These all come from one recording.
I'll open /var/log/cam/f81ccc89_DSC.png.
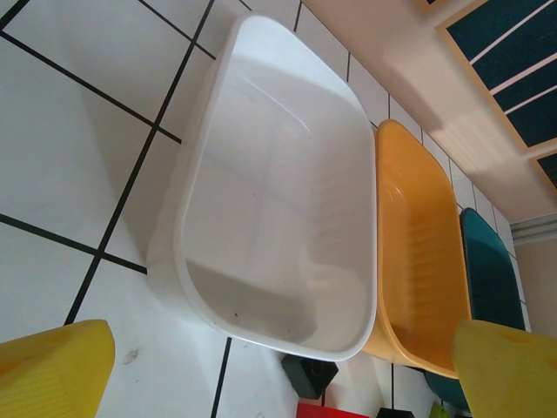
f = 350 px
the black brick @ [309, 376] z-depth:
24.4 cm
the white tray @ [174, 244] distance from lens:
16.0 cm
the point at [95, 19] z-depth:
24.0 cm
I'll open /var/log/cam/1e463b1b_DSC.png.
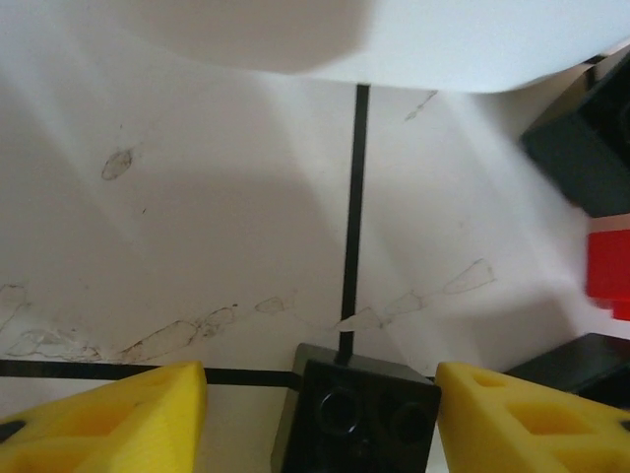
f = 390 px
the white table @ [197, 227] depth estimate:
10.0 cm
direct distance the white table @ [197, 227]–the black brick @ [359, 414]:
5.9 cm
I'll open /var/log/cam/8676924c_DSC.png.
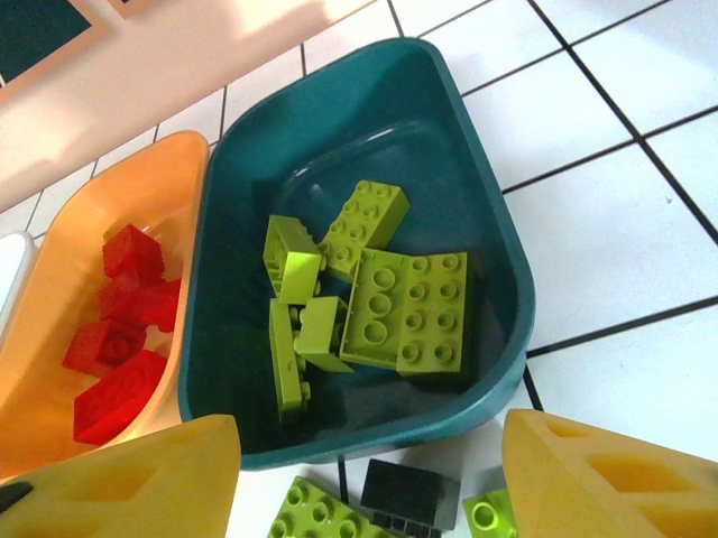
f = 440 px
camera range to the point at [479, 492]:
19.0 cm
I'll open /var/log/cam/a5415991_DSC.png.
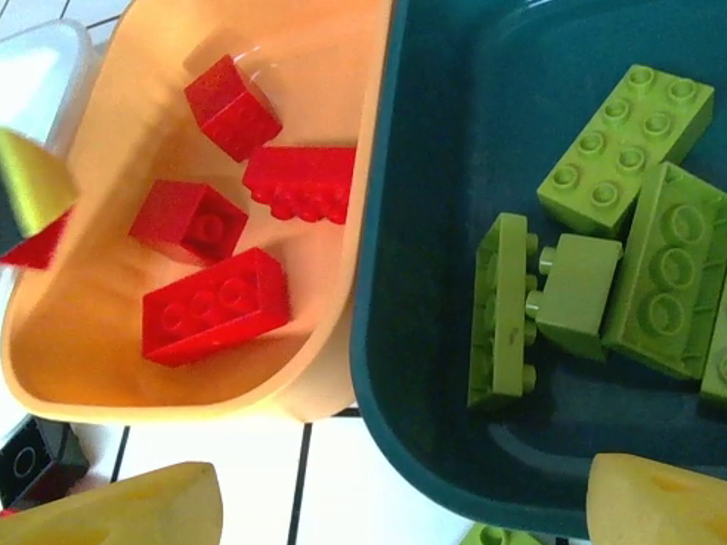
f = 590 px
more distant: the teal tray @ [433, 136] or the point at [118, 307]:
the point at [118, 307]
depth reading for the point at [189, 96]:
31.1 cm
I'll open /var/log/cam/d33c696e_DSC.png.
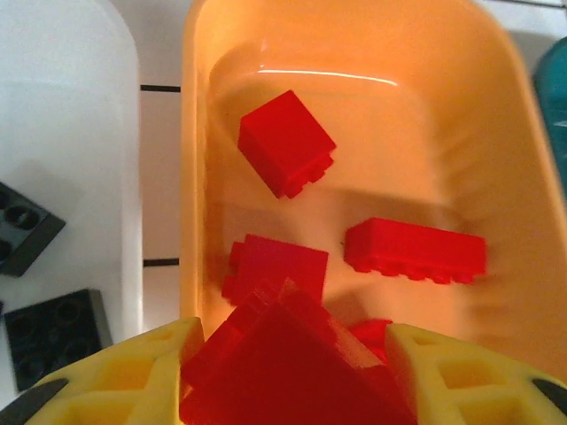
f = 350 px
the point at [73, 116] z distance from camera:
18.0 cm
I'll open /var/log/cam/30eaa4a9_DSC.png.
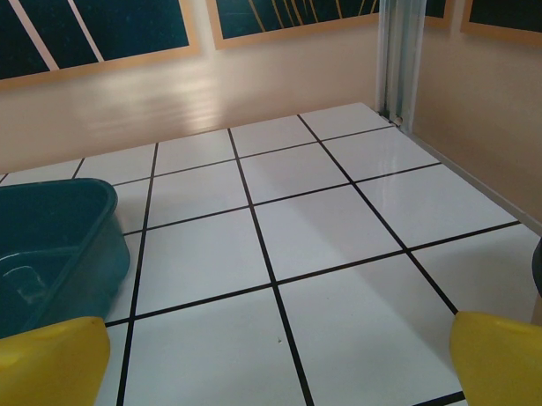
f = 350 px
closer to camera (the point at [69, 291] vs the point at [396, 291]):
the point at [69, 291]
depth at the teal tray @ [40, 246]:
29.3 cm
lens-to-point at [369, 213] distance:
29.5 cm
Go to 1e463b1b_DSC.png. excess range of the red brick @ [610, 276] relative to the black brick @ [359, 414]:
2.4 cm
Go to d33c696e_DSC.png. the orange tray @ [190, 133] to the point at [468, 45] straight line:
15.5 cm
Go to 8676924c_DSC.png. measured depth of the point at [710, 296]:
18.9 cm
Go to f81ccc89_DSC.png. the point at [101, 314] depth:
18.9 cm
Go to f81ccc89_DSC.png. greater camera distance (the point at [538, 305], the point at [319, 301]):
the point at [538, 305]
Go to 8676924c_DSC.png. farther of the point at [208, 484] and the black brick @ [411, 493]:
the black brick @ [411, 493]
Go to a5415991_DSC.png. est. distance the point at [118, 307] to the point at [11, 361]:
6.5 cm
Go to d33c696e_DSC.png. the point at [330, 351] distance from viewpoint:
6.6 cm
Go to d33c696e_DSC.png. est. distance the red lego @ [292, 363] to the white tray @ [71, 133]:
17.2 cm
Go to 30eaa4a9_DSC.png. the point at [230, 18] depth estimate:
42.5 cm
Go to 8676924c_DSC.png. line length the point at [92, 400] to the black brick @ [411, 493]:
22.8 cm
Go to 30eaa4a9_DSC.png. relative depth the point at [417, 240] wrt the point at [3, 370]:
19.8 cm
